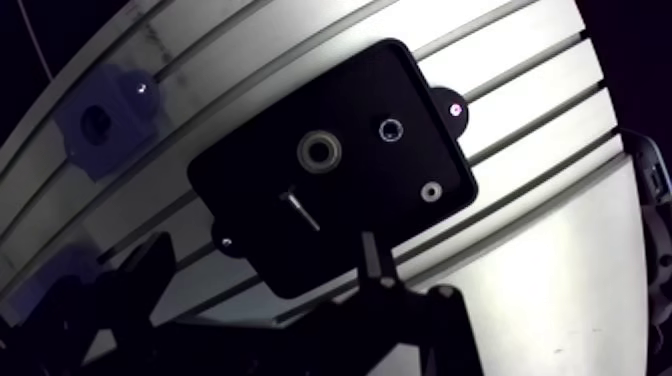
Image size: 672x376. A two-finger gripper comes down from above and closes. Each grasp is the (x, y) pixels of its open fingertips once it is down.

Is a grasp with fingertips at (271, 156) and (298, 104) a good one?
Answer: No

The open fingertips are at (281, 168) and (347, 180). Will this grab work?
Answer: No

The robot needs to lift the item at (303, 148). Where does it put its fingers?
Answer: [[287, 141], [353, 158]]

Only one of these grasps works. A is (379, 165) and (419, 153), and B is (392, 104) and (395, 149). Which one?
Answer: B

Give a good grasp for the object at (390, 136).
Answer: [[368, 142], [409, 113]]

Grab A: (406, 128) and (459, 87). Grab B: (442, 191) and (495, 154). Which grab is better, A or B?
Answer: A

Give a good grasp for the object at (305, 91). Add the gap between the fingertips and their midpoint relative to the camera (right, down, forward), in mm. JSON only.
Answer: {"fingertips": [[411, 113], [450, 97]], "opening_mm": 34, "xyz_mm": [77, -72, 284]}

